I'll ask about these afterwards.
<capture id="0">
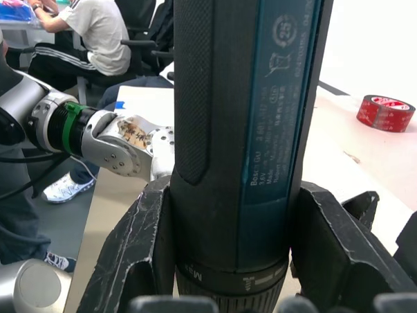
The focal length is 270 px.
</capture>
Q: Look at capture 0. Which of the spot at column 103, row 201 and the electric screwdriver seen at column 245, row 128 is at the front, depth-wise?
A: The electric screwdriver seen at column 245, row 128.
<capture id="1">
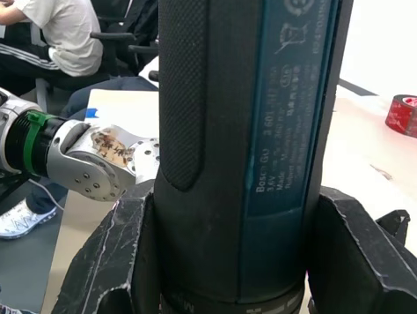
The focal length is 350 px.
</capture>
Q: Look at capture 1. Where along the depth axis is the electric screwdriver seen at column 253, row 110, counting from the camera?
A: Roughly 0.06 m.
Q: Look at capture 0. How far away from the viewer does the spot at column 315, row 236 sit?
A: Roughly 0.07 m.
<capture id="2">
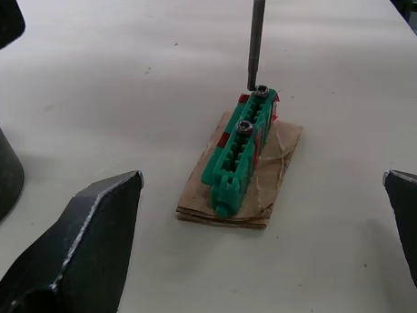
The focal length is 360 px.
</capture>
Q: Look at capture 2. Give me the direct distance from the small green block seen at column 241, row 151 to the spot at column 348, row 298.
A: Roughly 0.05 m.
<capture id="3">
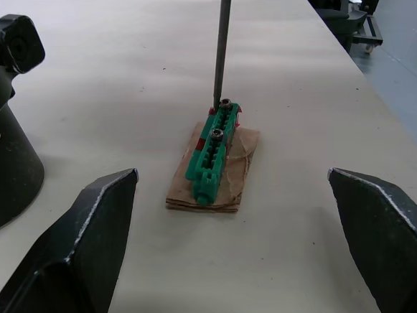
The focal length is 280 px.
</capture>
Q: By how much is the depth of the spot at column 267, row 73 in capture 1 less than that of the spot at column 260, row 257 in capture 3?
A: 0.04 m.
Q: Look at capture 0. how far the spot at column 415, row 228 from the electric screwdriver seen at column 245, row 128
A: Roughly 0.16 m.
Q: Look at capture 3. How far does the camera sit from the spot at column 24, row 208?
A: Roughly 0.11 m.
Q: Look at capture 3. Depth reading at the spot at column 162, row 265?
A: Roughly 0.09 m.
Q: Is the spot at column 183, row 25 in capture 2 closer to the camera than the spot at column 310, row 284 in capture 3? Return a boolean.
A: False
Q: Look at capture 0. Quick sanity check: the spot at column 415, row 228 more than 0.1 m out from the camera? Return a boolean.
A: True
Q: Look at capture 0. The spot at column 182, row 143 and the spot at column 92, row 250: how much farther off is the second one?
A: Roughly 0.19 m.
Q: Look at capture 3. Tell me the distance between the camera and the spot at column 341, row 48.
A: Roughly 0.21 m.
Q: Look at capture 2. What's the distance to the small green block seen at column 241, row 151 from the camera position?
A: Roughly 0.11 m.
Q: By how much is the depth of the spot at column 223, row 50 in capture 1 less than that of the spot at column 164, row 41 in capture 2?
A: 0.14 m.
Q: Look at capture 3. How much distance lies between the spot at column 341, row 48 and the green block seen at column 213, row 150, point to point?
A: Roughly 0.16 m.
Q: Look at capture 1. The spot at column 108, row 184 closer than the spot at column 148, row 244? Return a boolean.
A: False
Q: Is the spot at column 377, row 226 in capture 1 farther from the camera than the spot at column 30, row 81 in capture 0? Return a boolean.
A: False
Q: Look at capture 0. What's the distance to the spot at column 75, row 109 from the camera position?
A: Roughly 0.28 m.
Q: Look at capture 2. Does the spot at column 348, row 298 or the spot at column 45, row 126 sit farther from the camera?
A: The spot at column 45, row 126.
